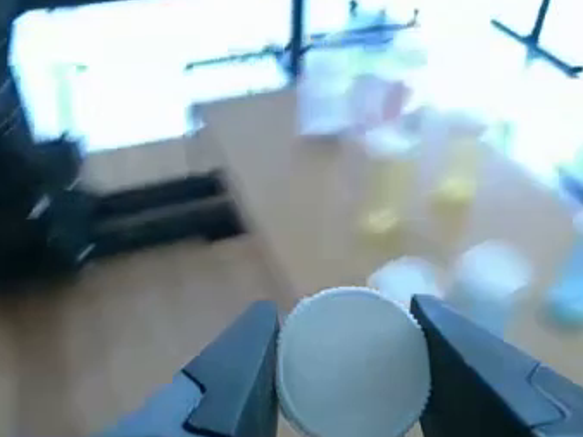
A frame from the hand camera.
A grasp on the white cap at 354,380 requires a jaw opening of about 2.6 cm.
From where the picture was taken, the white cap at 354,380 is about 8.9 cm away.
